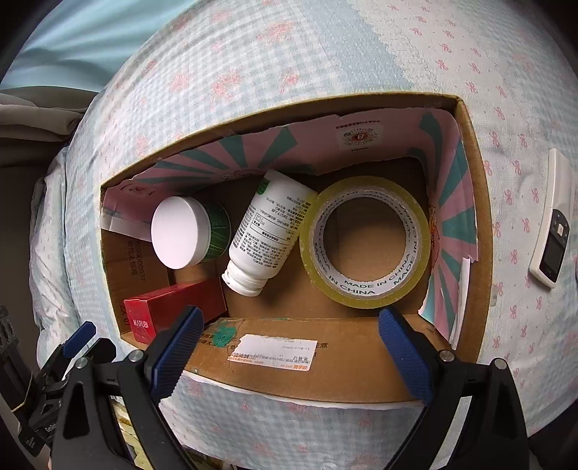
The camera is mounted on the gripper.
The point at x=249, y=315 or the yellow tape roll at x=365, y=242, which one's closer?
The yellow tape roll at x=365, y=242.
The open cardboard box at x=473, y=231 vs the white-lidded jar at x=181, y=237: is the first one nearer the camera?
Yes.
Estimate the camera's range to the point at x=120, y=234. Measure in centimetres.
Approximately 19.5 centimetres.
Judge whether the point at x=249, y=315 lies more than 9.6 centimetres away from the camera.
Yes.
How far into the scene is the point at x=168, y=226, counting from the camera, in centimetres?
Approximately 18.7 centimetres.
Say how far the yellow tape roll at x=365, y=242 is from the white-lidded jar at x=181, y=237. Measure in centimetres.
Approximately 16.3 centimetres.
